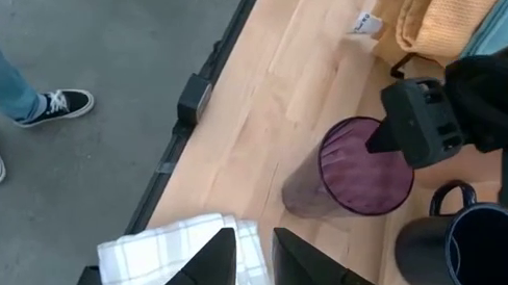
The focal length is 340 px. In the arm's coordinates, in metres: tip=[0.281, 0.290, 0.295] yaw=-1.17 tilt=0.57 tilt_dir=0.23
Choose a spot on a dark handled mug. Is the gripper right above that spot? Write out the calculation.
Dark handled mug: at (479, 253)
Where the gripper would land: (207, 248)
Gap right in the picture ≈ 0.307 m
Gap up in the picture ≈ -0.004 m
Picture right, in the arm's axes = (cos(yaw), sin(yaw)) = (cos(-1.17), sin(-1.17)) = (0.390, -0.921)
Picture up, in the arm's axes = (-sin(yaw), cos(yaw)) = (0.921, 0.390)
Move = gap right * picture right + gap up * picture up = 0.307 * (0.390, -0.921) + (-0.004) * (0.921, 0.390) = (0.116, -0.284) m
Target = tip + move = (0.281, 0.290) + (0.116, -0.284) = (0.397, 0.006) m
Length of the move = sqrt(0.116^2 + (-0.284)^2) = 0.307 m
Lined up (within 0.02 m)? 0.307 >= 0.02, so no
